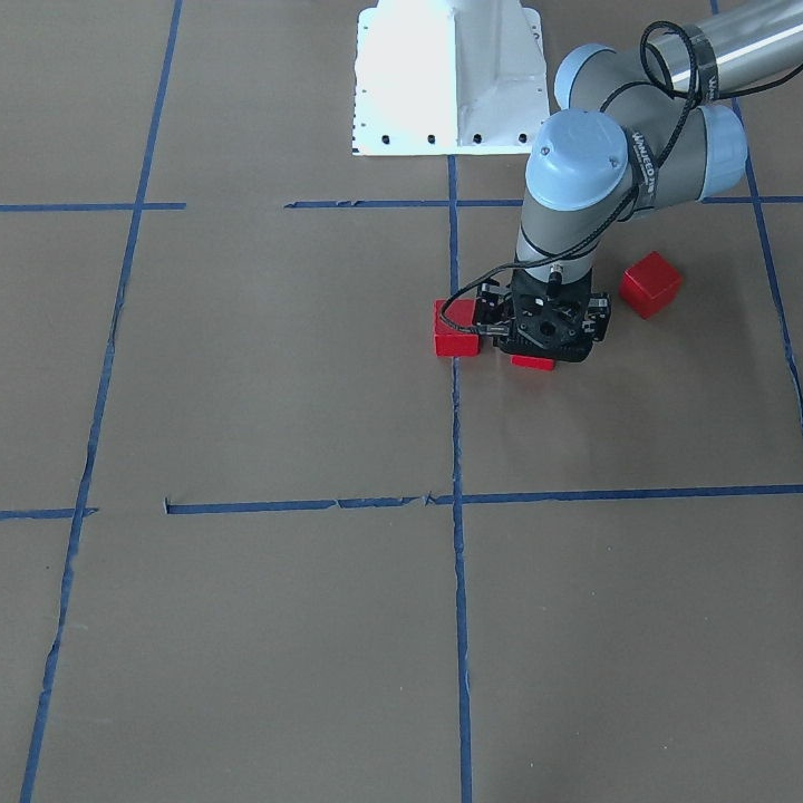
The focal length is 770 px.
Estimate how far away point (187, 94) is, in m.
1.051
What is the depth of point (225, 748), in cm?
72.5
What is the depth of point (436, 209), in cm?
99.3
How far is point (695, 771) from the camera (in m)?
0.735
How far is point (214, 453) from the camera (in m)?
0.843
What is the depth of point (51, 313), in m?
0.907
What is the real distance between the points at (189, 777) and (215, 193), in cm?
67.8
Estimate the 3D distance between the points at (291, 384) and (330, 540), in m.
0.191
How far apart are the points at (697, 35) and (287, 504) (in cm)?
62.7
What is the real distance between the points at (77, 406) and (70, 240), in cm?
23.4
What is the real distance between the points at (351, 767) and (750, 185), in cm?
84.4
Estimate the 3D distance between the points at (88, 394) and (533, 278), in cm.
52.9
